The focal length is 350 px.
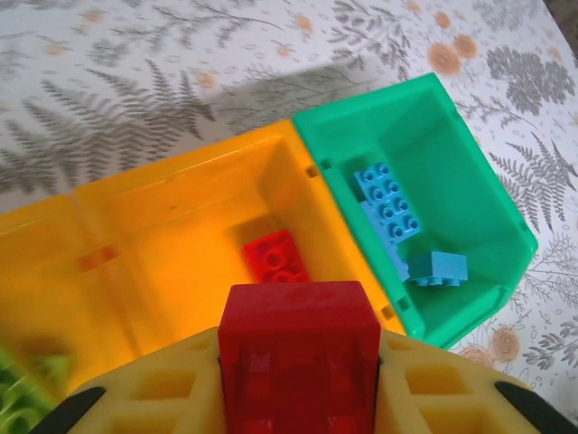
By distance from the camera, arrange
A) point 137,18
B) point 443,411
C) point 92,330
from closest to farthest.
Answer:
point 443,411, point 92,330, point 137,18

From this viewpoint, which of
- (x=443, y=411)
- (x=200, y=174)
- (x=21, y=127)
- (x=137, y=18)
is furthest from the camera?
(x=137, y=18)

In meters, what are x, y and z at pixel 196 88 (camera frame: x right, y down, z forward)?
(-0.076, -0.103, 0.278)

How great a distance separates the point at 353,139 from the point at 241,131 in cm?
8.8

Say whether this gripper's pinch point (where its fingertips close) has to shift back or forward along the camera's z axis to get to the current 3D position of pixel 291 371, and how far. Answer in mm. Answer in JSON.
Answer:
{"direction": "back", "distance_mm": 21}

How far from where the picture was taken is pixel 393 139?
0.293 meters

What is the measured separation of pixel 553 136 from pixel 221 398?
463mm

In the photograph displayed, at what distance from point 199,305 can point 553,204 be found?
363 millimetres

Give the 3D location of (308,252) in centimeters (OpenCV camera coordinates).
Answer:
(1.1, 2.3, 23.2)

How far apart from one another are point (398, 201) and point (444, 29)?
24.0 centimetres

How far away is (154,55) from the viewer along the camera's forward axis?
0.903ft

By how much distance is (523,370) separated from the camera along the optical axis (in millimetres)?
296

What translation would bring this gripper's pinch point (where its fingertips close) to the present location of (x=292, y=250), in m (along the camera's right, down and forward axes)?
(-0.002, -0.012, 0.148)

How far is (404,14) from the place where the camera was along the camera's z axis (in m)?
0.372

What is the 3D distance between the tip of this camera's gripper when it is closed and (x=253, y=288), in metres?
0.023

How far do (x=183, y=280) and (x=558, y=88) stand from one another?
473 mm

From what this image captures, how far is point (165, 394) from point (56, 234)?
135 mm

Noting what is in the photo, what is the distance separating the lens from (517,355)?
0.299 m

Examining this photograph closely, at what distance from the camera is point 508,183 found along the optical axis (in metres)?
0.349

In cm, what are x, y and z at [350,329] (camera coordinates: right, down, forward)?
(1.2, 2.2, 7.0)

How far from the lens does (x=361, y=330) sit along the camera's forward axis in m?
0.070

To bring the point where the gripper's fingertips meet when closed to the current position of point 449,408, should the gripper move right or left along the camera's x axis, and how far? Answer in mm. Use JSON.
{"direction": "right", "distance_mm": 24}

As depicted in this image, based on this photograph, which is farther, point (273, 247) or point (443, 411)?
point (273, 247)

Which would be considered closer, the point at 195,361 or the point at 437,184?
the point at 195,361

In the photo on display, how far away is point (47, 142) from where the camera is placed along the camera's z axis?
0.236 m

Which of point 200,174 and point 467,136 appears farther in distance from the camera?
point 467,136

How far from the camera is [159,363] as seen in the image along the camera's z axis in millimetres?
72
